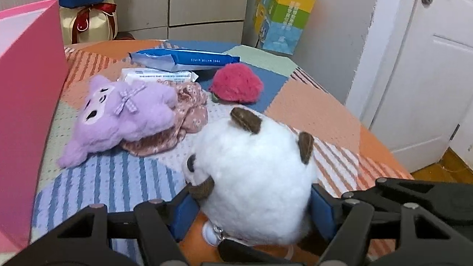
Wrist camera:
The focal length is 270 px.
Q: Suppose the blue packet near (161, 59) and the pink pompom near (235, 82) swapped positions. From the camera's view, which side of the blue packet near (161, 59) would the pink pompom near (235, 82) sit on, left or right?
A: Left.
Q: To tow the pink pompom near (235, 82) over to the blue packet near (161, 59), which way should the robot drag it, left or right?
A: Left.
